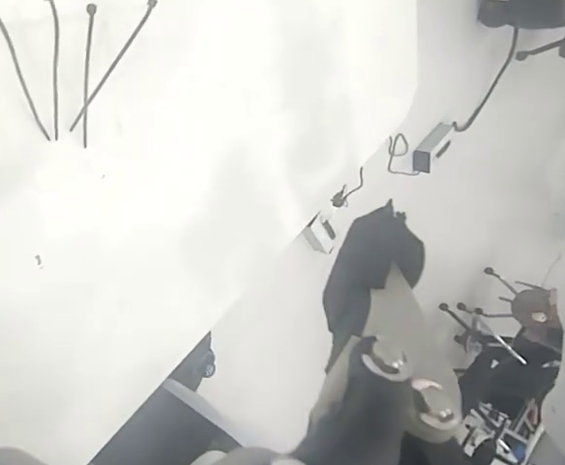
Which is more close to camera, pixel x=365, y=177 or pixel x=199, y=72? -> Pixel x=199, y=72.
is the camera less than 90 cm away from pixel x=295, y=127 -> Yes.
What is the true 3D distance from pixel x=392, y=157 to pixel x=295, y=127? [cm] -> About 189.3 cm.
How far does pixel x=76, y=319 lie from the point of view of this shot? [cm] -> About 31.3 cm.
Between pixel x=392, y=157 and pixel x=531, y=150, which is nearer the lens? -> Pixel x=392, y=157.
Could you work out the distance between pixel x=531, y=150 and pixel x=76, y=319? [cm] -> About 428.0 cm.
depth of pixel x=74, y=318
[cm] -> About 31.1 cm.
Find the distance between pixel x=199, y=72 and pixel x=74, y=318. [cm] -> About 22.0 cm.
